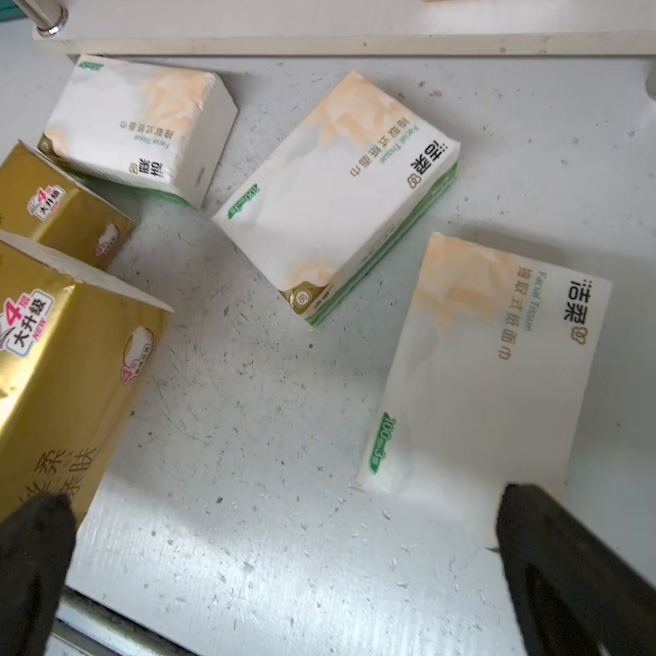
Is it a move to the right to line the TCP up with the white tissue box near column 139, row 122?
No

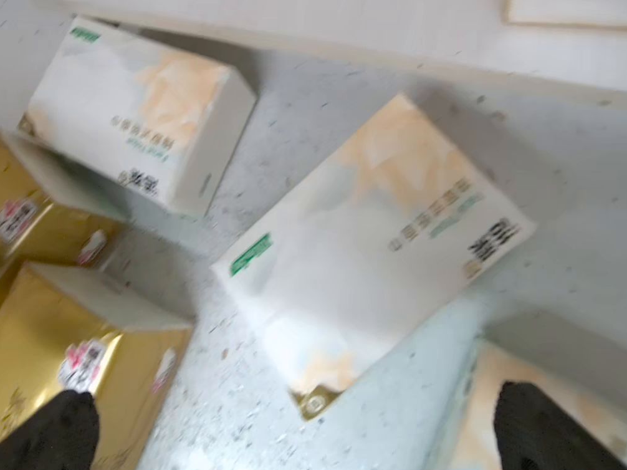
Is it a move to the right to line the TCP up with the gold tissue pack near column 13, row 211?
No

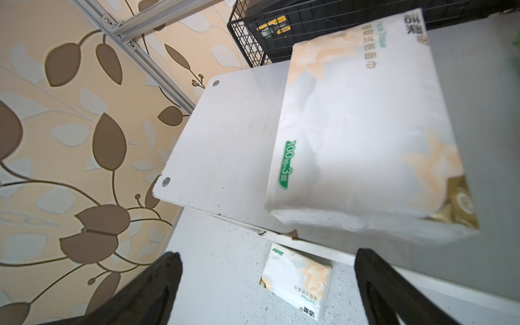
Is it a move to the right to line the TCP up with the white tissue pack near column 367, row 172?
Yes

